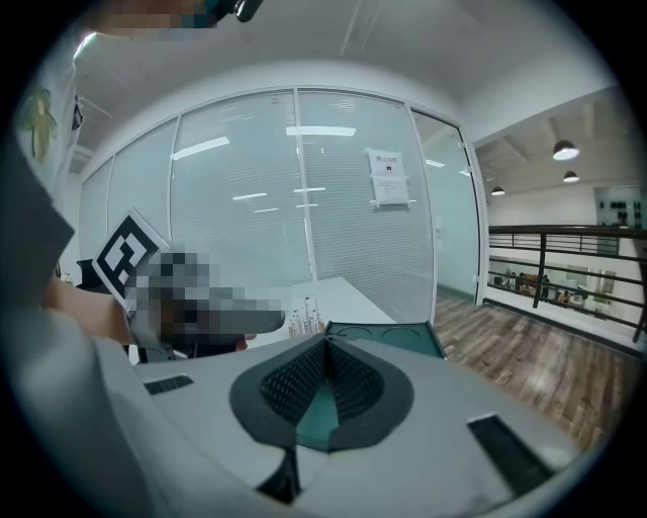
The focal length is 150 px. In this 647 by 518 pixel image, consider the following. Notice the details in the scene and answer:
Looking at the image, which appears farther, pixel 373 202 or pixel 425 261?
pixel 425 261

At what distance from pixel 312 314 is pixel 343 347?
0.36 m

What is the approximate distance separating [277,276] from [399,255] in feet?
3.26

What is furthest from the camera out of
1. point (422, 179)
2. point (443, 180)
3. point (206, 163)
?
point (443, 180)

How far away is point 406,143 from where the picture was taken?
3.681 ft

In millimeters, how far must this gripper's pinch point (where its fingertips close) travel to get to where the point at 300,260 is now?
979

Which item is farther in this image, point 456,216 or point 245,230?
point 456,216

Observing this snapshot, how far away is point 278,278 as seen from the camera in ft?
3.47

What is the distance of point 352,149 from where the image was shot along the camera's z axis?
105.7 centimetres

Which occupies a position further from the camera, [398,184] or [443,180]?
[443,180]

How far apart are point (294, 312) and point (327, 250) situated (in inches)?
28.04

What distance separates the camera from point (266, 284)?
1046 millimetres

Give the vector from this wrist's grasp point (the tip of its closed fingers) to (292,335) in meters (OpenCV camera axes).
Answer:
(-0.083, 0.180, 0.307)

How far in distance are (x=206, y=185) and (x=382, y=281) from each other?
1.56 meters

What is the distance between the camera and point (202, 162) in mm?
881

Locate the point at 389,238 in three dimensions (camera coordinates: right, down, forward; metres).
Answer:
(0.539, -0.145, 1.173)

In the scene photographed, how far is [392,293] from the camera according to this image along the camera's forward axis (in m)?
1.23

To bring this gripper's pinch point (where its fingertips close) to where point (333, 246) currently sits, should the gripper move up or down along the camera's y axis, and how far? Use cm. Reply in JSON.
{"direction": "up", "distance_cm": 12.5}

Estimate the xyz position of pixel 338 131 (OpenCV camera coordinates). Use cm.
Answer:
(12.1, -101.2, 102.6)

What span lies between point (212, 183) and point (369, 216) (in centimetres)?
120.9

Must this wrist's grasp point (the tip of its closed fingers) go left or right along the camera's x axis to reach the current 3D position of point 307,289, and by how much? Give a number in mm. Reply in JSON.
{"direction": "left", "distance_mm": 88}

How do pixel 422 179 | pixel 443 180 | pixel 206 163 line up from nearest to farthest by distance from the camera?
1. pixel 206 163
2. pixel 422 179
3. pixel 443 180

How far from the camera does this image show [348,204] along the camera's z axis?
1.09 metres

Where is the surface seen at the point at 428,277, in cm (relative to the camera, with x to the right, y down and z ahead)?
(100.0, 20.6, 127.8)

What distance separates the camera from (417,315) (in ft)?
4.28

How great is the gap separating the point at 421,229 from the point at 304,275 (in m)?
1.08

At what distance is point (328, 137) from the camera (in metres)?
1.02
